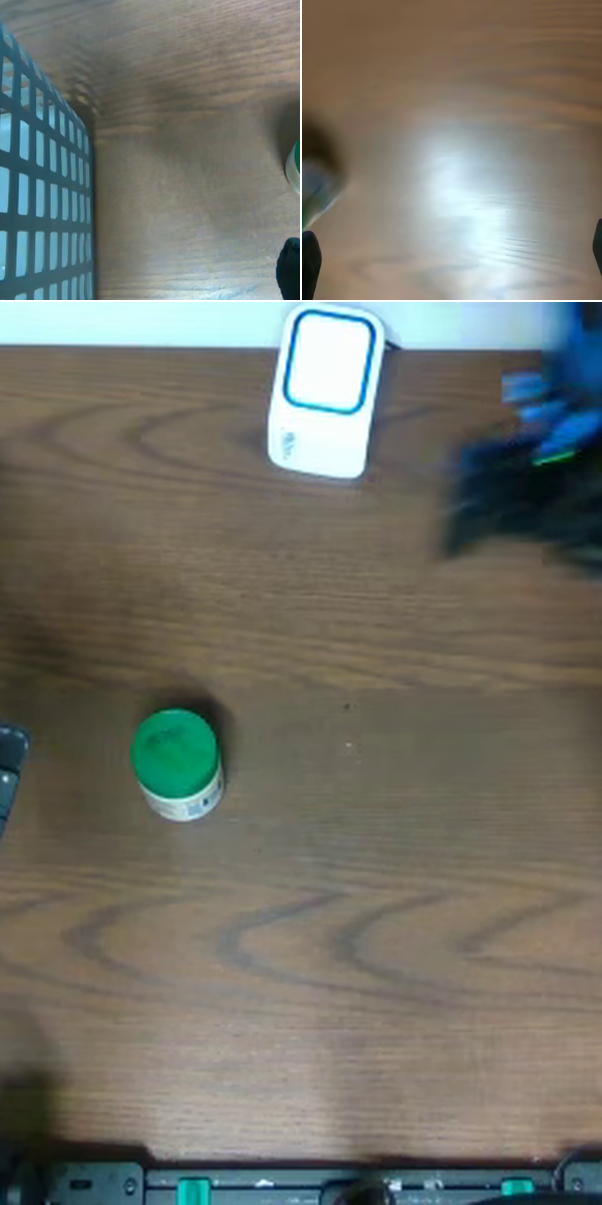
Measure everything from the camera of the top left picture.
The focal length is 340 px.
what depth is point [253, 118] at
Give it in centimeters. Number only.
37.7
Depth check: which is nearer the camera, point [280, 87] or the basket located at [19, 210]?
basket located at [19, 210]
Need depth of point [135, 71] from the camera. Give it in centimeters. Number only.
42.2
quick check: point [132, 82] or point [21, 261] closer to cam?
point [21, 261]
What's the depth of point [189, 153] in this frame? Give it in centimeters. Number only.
38.3
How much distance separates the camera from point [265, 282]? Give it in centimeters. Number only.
33.8
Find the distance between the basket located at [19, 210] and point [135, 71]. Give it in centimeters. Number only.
26.8
